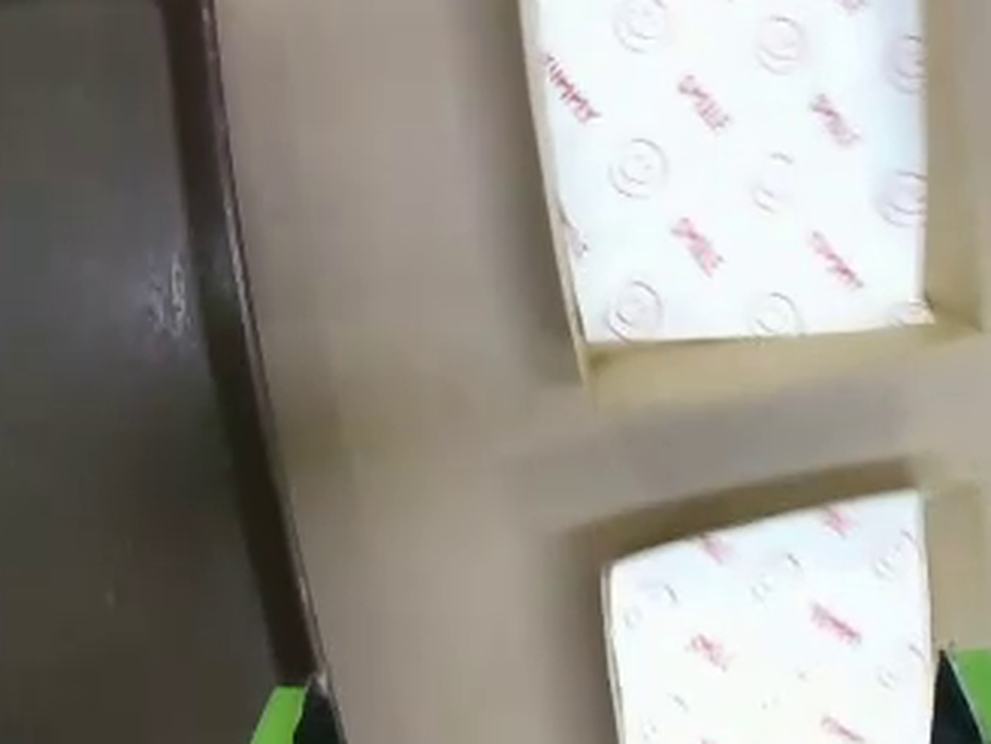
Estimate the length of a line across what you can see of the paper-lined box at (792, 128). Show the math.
Real size ≈ 13.4 cm
Opposite edges: (541, 160), (955, 109)
Apparent size = √((955 − 541)² + (160 − 109)²) = 417 px
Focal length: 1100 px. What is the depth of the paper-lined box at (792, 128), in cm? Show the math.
Depth = focal length × real size ÷ apparent size = 1100 × 13.4 ÷ 417 = 35.3 cm
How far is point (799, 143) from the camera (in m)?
0.343
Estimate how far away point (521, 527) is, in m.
0.340
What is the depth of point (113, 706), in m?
0.306
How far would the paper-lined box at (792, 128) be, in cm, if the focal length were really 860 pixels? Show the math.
Depth = focal length × real size ÷ apparent size = 860 × 13.4 ÷ 417 = 27.6 cm
